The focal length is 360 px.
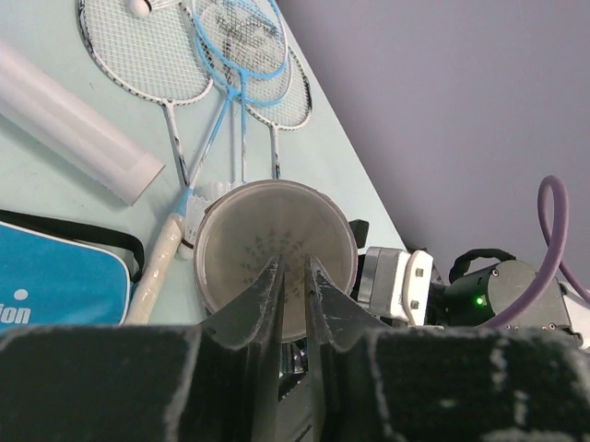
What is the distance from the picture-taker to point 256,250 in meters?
0.152

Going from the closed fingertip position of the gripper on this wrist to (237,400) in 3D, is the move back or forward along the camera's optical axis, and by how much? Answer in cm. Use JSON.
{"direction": "back", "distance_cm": 9.4}

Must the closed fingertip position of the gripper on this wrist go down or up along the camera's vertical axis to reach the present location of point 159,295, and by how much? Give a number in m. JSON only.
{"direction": "down", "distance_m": 0.069}

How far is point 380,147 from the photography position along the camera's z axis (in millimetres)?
831

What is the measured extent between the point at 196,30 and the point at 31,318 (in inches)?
19.61

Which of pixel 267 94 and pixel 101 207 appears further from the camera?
pixel 267 94

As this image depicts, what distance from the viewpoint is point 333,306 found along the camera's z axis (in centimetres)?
9.4

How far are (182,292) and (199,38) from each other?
425mm

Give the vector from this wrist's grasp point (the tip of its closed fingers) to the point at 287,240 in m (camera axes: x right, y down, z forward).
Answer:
(-0.003, -0.011, 0.003)

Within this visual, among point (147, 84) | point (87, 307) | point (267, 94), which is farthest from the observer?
point (267, 94)

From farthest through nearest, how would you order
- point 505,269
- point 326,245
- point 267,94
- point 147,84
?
1. point 267,94
2. point 147,84
3. point 505,269
4. point 326,245

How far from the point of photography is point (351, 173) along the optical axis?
764mm

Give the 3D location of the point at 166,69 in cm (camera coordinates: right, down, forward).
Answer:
(-20.0, -23.5, 54.4)

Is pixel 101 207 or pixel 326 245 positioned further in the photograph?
pixel 101 207

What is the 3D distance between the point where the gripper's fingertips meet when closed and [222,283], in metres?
0.030

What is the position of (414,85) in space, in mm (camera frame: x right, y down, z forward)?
(239, -286, 737)

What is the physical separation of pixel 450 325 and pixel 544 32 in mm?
570

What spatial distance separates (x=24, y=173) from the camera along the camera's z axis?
1.268ft

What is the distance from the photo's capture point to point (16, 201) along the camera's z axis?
37.4 centimetres

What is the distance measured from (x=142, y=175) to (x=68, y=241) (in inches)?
4.02

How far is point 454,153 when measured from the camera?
2.414ft

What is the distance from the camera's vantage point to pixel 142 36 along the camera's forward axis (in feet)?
1.757

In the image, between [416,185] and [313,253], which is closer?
[313,253]

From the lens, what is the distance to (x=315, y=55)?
2.791 feet

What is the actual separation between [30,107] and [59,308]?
20.6cm

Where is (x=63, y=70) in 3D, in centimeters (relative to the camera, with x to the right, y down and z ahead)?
(-29.4, -19.3, 44.6)

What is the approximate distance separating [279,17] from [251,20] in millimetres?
116
